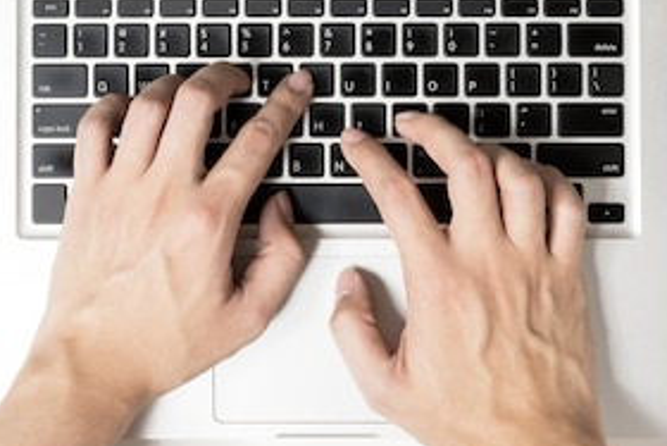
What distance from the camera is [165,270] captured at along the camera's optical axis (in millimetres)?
733

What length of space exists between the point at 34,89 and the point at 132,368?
0.20 metres

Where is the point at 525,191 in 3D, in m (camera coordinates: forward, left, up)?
(0.70, -0.12, 0.02)

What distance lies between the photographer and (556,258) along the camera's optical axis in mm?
717

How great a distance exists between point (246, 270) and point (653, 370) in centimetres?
29

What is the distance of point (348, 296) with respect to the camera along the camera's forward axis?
738mm

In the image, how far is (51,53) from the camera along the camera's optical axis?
74 cm

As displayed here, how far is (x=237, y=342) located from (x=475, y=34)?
27 cm

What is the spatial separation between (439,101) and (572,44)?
0.10 m

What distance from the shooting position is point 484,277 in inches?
28.4

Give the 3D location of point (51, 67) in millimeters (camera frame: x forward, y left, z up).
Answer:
(743, 196, 108)

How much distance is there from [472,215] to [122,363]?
26 cm

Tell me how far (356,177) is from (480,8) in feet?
0.48

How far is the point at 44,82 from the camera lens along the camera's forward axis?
2.44 feet

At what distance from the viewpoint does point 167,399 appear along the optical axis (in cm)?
76

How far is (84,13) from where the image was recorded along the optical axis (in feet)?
2.42

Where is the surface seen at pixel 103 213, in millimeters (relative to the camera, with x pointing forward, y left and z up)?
(730, 156, 7)

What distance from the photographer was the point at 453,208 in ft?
2.37
